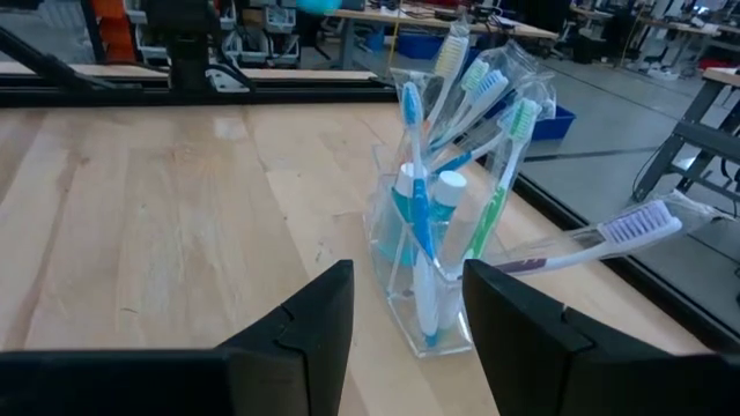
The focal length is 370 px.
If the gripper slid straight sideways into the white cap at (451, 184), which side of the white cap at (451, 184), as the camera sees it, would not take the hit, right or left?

right

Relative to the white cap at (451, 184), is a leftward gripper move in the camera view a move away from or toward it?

away from

